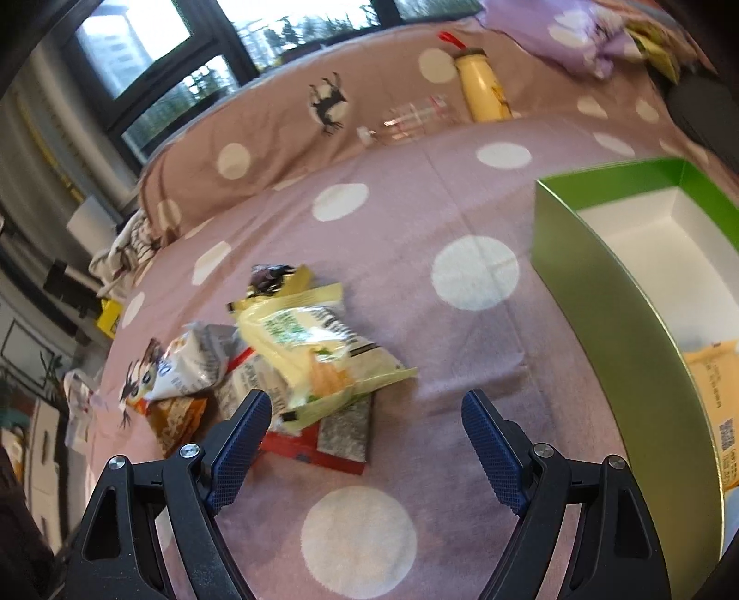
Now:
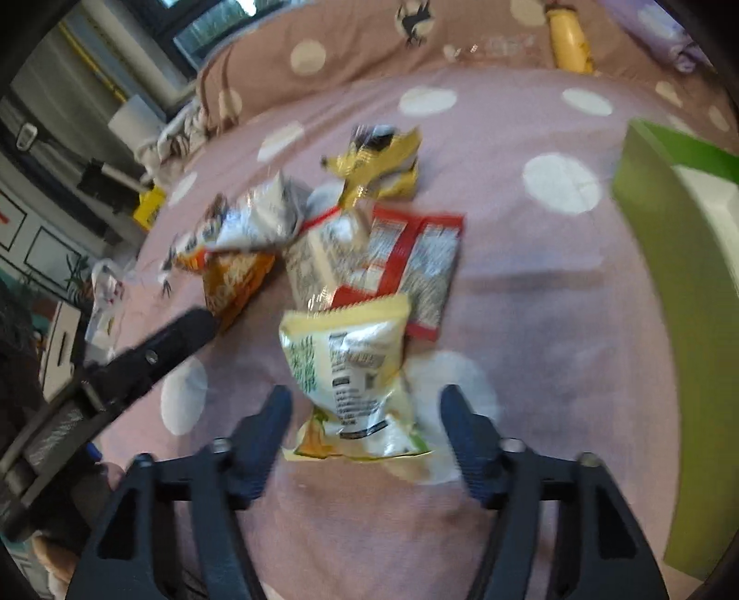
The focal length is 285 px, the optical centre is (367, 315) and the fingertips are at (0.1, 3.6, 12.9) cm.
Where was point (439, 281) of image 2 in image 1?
[358, 417]
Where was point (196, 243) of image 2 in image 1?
[138, 388]
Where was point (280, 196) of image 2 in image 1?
[197, 349]
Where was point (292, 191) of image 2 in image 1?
[212, 337]
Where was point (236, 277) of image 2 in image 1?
[177, 420]
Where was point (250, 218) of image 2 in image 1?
[178, 368]
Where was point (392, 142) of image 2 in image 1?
[284, 282]
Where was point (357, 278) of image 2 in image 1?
[279, 425]
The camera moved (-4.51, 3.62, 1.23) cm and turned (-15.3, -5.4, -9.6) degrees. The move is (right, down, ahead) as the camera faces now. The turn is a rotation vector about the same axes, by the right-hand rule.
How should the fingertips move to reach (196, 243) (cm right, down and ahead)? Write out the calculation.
In image 1: (138, 388)
Lens distortion: too large to triangulate
Estimated depth ≈ 18.5 cm
Right of the camera ≈ -13.2 cm
Down from the camera ≈ -5.6 cm
From the fingertips = (right, down, depth) − fingertips = (-13.2, -5.6, 18.5) − (0.1, 3.6, 12.9) = (-13.3, -9.2, 5.6) cm
Would the fingertips close on that exact spot? no
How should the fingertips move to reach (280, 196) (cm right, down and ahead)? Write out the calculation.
In image 1: (197, 349)
Lens distortion: too large to triangulate
Estimated depth ≈ 17.5 cm
Right of the camera ≈ -5.9 cm
Down from the camera ≈ -8.1 cm
From the fingertips = (right, down, depth) − fingertips = (-5.9, -8.1, 17.5) − (0.1, 3.6, 12.9) = (-6.0, -11.7, 4.6) cm
Would the fingertips close on that exact spot? no
